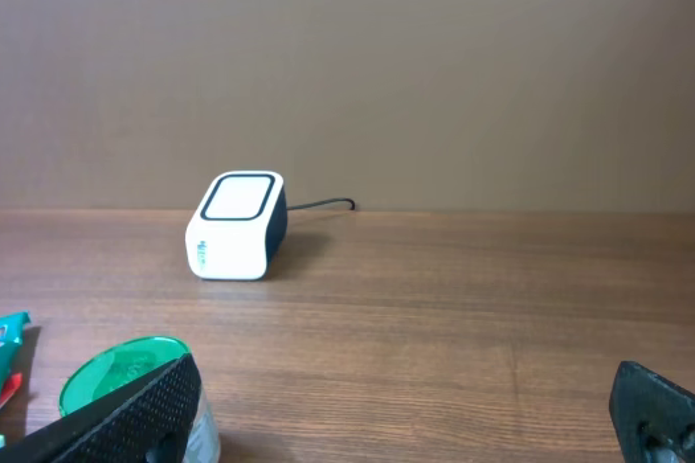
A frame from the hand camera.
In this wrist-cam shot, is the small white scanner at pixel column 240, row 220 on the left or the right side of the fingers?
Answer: left
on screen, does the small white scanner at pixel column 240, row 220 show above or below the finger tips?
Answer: above
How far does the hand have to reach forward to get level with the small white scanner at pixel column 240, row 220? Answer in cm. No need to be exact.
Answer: around 36 cm
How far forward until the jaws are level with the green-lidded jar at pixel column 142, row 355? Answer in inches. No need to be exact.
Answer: around 5 in
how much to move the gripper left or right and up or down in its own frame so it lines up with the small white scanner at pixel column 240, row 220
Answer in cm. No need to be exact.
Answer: left: 18 cm, down: 12 cm
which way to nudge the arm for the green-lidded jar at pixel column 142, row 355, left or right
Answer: left
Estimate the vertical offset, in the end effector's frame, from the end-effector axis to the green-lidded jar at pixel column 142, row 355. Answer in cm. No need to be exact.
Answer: down: 10 cm
